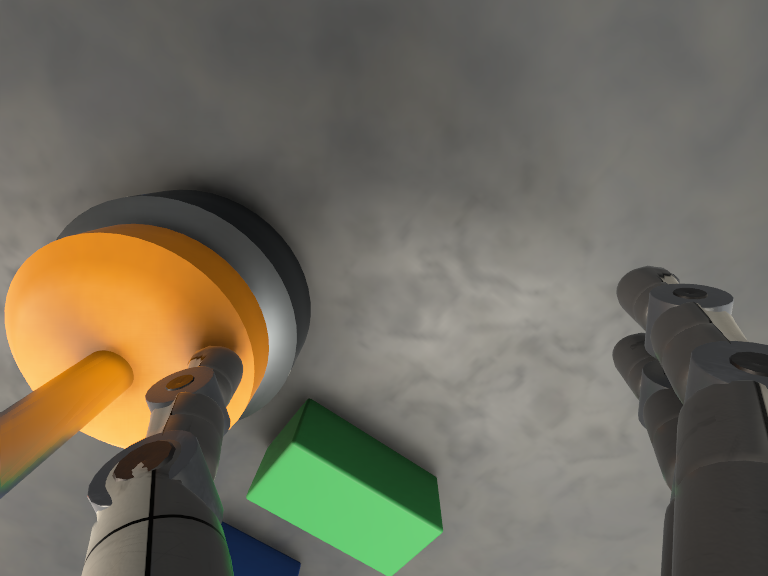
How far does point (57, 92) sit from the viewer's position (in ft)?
0.562

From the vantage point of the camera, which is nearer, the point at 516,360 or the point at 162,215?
the point at 162,215

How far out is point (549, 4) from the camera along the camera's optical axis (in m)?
0.153

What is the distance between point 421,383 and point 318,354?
0.062 m

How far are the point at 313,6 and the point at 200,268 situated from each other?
119mm

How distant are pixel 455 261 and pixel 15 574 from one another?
413mm

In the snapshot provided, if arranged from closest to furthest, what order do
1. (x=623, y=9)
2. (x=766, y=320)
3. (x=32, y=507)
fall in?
(x=623, y=9)
(x=766, y=320)
(x=32, y=507)

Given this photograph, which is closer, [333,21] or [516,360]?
[333,21]

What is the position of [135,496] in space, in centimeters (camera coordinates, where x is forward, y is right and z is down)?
(6.7, -4.5, 3.8)

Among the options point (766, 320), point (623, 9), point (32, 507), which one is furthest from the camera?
point (32, 507)

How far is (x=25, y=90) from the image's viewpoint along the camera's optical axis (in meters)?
0.171

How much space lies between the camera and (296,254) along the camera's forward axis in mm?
193

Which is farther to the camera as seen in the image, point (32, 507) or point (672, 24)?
point (32, 507)

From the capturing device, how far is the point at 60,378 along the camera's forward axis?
0.389ft

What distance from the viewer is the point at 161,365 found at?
0.449ft

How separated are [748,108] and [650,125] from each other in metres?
0.041

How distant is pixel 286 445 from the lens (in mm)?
193

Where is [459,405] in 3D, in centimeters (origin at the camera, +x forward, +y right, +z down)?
(22.1, 4.5, 7.0)

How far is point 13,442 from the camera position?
97 millimetres

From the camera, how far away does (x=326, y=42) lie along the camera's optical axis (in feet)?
0.527

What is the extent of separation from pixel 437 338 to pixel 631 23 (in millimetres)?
165

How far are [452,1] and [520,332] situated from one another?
159 millimetres

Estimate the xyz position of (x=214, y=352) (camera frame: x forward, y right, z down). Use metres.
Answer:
(0.126, -0.057, 0.022)
